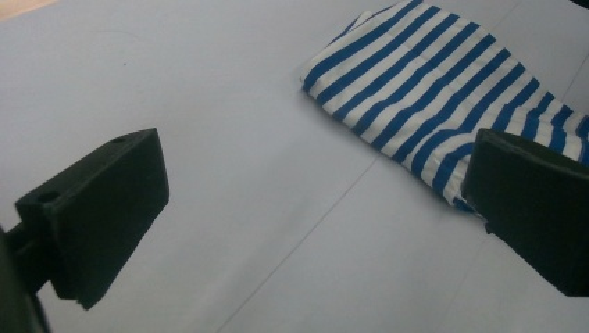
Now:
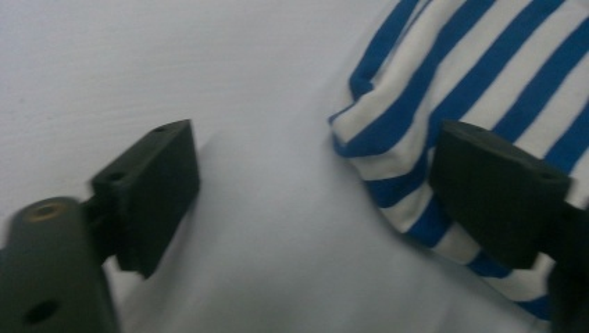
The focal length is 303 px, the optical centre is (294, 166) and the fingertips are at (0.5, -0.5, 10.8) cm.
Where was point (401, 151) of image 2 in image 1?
[323, 80]
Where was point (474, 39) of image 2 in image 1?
[364, 52]
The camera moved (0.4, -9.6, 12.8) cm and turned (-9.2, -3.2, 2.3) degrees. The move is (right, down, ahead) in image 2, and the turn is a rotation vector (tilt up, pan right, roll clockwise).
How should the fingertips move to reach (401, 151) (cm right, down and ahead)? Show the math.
In image 1: (323, 80)
Lens distortion: small
With the camera's turn undone = (323, 80) rotated by (9.2, 3.2, -2.3) degrees = (338, 22)
Parallax in y = 22 - 151 = -129 px
Pixels from centre = 22 - 166 = -144 px
Depth = (focal length * move down - pixels from centre * move ahead) / parallax = (303 * (-9.6) - (-144) * 12.8) / (-129) = (-2908.8 - (-1843.2)) / (-129) = -1065.6 / (-129) = 8.3 cm
Right of the camera = (x - centre x) * depth / focal length = (401 - 294) * 8.3 / 303 = 2.9 cm
Down from the camera = (y - centre y) * depth / focal length = (151 - 166) * 8.3 / 303 = -0.4 cm
From the fingertips = (right, down, depth) - fingertips = (2.9, -0.4, 8.3) - (0.5, -0.5, 10.8) = (2.4, 0.1, -2.5) cm
If I closed now, would that point be between the fingertips? maybe
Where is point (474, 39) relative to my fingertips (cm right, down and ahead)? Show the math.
In image 1: (364, 52)
Lens distortion: small
With the camera's turn undone = (364, 52) rotated by (9.2, 3.2, -2.3) degrees = (382, -13)
Parallax in x = 382 - 474 = -92 px
Pixels from centre = 382 - 294 = 88 px
Depth = (focal length * move right - pixels from centre * move ahead) / parallax = (303 * 0.4 - 88 * 12.8) / (-92) = (121.2 - 1126.4) / (-92) = -1005.2 / (-92) = 10.9 cm
Right of the camera = (x - centre x) * depth / focal length = (474 - 294) * 10.9 / 303 = 6.5 cm
Down from the camera = (y - centre y) * depth / focal length = (39 - 166) * 10.9 / 303 = -4.6 cm
From the fingertips = (right, down, depth) - fingertips = (6.5, -4.6, 10.9) - (0.5, -0.5, 10.8) = (6.0, -4.1, 0.1) cm
If I closed now, would that point be between the fingertips? no
